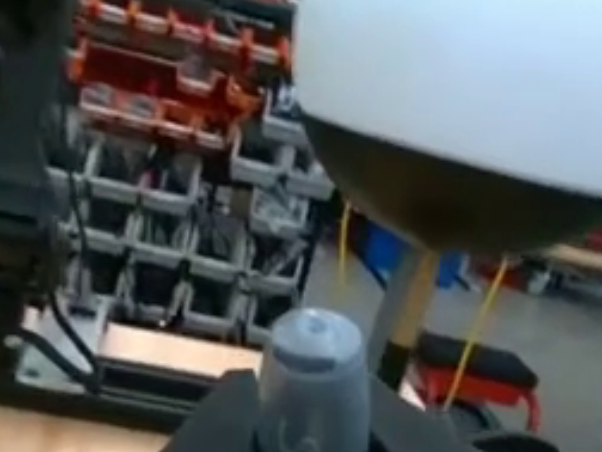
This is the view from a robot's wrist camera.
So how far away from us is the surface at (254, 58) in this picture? 208.9 centimetres.
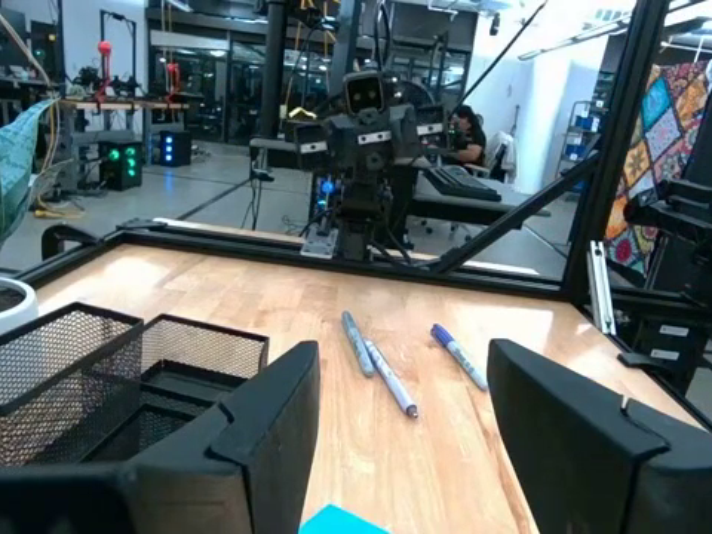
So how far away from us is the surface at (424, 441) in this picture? 38.4 centimetres.
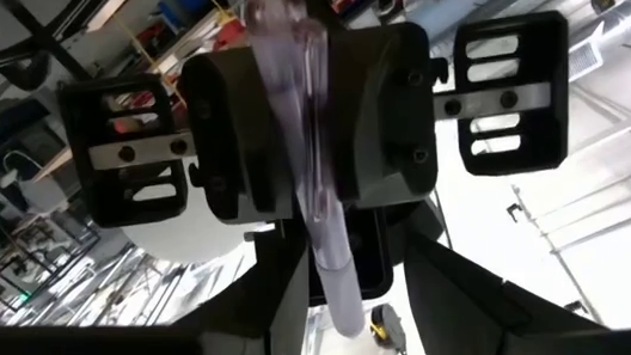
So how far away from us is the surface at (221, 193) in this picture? 13.2 centimetres.
